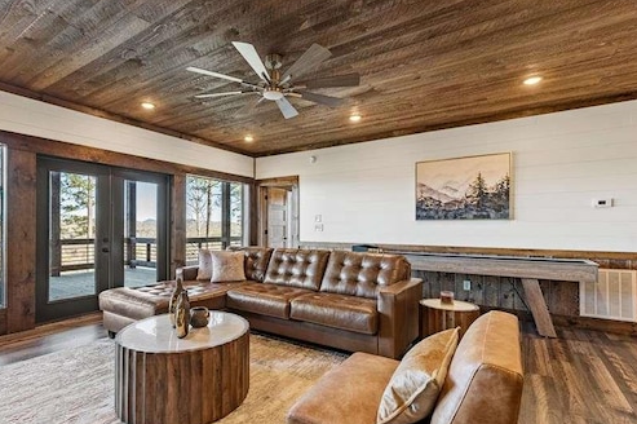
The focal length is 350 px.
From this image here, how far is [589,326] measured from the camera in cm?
458

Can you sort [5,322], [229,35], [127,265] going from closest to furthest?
[229,35]
[5,322]
[127,265]

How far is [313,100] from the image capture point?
3.16 meters

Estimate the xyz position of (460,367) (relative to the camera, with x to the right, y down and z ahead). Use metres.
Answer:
(0.50, 0.56, 1.32)

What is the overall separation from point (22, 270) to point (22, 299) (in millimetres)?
319

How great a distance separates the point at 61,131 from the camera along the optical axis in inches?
158

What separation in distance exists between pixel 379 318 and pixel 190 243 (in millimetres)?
4002

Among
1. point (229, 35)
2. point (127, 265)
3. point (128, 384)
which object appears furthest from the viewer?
point (127, 265)

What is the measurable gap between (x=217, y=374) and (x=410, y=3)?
9.05ft

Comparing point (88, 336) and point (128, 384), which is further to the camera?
point (88, 336)

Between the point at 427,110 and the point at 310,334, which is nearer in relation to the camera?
the point at 310,334

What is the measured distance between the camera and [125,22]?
2.51m

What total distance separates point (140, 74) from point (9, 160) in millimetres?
1818

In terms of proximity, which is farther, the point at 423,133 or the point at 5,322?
the point at 423,133

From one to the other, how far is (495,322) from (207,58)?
2988 mm

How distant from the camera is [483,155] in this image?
5145mm

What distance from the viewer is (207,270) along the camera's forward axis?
4.46 metres

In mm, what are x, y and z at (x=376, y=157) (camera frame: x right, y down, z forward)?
(923, -904, 5951)

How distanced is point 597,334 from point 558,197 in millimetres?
1641

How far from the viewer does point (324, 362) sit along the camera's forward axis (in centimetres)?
317

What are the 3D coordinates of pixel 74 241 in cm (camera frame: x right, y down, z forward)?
(-318, 38, 421)

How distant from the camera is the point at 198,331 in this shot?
7.97ft

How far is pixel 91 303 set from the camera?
4336 mm
